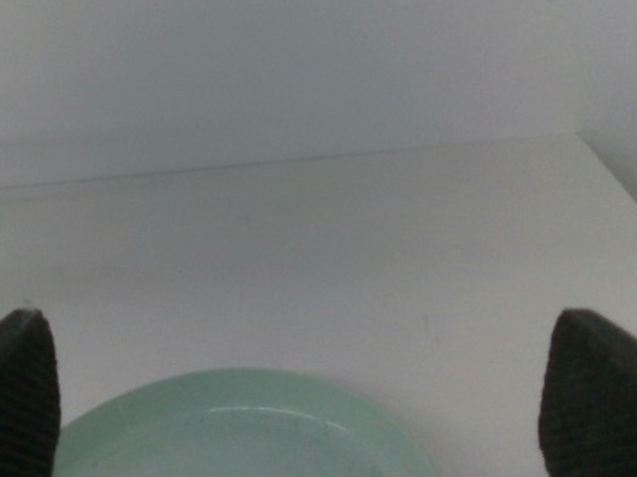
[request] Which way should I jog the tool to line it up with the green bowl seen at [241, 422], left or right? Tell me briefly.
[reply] Left, as far as I can tell.
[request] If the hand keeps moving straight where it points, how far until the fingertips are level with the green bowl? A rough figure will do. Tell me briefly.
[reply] About 22 cm.
